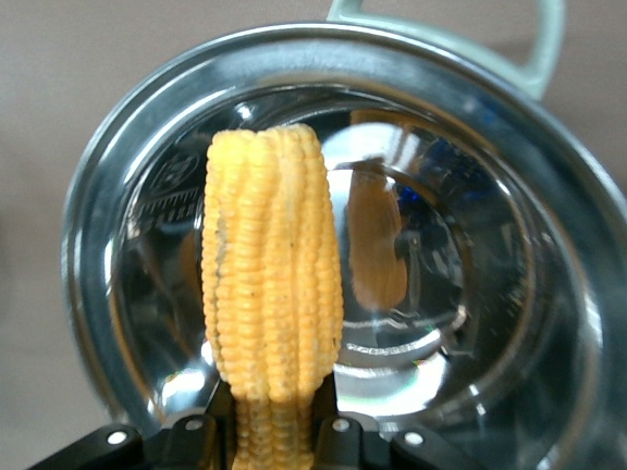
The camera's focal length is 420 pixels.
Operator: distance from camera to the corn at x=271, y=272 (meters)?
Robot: Depth: 0.127 m.
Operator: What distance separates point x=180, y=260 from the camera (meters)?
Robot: Roughly 0.194 m.
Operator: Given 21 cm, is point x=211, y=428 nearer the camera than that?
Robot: Yep
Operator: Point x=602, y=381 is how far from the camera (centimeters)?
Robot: About 14.5 cm.
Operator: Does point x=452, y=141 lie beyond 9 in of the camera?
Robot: Nope
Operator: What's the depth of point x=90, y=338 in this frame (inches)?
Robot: Approximately 6.9 in.
